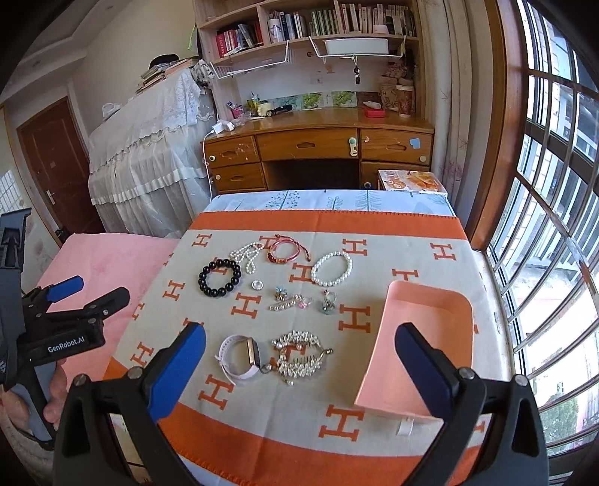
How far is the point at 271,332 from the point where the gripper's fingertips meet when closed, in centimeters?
21.1

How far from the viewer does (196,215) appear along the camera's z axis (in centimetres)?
131.3

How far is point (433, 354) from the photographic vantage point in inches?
2.95

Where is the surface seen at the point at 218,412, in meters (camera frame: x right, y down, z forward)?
(-0.110, 0.208, 0.241)

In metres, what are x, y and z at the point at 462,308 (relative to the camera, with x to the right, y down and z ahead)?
(0.226, 0.070, 0.254)

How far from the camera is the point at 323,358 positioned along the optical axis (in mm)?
283

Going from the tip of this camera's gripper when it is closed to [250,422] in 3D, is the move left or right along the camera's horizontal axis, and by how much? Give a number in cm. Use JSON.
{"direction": "left", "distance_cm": 6.4}

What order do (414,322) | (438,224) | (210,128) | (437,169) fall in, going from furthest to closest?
(210,128) > (437,169) > (438,224) > (414,322)

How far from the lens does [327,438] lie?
20.6cm

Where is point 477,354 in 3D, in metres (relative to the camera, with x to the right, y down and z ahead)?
(0.252, 0.138, 0.230)

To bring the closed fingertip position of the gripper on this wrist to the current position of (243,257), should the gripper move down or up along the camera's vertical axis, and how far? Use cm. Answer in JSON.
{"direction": "up", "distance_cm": 3.6}

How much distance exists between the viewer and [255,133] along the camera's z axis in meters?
0.987

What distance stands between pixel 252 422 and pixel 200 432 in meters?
0.079

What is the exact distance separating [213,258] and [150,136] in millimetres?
1252

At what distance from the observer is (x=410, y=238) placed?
1.347 feet

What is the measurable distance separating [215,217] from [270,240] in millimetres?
203

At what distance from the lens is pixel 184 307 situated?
0.377 meters

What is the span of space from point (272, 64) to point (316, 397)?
138.0cm

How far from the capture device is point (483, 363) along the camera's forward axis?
8.59 inches

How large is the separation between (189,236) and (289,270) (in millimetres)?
299

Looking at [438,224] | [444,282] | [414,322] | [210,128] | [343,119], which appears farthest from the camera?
[210,128]

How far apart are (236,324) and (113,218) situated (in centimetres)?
210.9

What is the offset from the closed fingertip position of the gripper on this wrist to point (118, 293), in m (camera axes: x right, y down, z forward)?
(-0.162, -0.005, 0.026)

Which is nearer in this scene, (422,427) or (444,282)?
(422,427)

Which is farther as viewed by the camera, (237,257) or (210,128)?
(210,128)

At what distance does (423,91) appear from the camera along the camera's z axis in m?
0.780

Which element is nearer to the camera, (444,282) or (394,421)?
(394,421)
